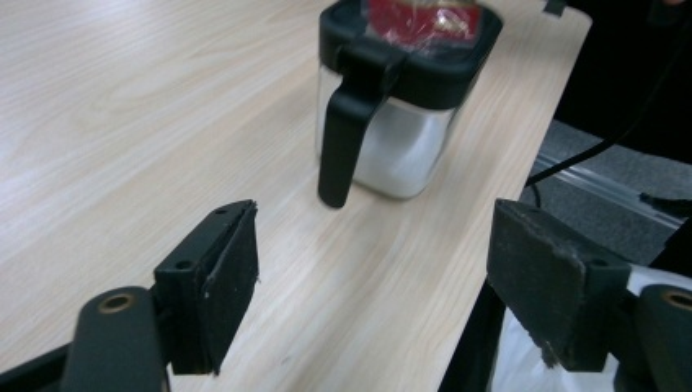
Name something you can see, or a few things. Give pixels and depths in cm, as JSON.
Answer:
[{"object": "handle", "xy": [346, 123], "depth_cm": 14.4}]

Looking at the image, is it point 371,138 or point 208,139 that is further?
point 208,139

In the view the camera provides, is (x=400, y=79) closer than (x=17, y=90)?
Yes

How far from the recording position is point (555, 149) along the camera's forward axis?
3.527ft

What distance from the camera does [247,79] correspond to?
0.889 feet

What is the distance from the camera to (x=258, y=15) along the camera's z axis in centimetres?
33.6

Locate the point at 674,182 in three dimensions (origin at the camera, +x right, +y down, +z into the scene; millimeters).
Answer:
(980, -39, 1040)

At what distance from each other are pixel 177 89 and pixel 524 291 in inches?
10.13

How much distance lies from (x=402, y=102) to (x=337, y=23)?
4.5cm

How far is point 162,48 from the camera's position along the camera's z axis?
0.29 metres

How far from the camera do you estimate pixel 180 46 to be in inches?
11.41

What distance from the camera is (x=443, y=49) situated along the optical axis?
15.3 centimetres

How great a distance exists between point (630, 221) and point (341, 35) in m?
1.12

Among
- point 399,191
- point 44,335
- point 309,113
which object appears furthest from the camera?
point 309,113

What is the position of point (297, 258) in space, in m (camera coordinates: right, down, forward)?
(-0.024, 0.033, 0.181)

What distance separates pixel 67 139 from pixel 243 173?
0.362 feet

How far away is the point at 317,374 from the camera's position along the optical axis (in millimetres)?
147

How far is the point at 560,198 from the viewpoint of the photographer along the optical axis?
97.5cm
